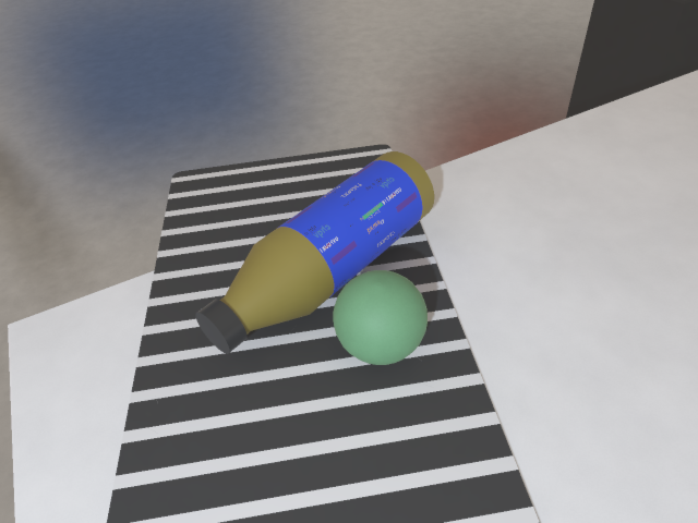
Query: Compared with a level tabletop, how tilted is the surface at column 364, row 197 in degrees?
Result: Roughly 21°
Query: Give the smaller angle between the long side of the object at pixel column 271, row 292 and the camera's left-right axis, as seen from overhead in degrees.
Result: Roughly 48°
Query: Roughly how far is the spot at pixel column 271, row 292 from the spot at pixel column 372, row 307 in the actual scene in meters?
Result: Roughly 0.063 m
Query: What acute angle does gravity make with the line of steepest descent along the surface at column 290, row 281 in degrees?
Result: Roughly 36°
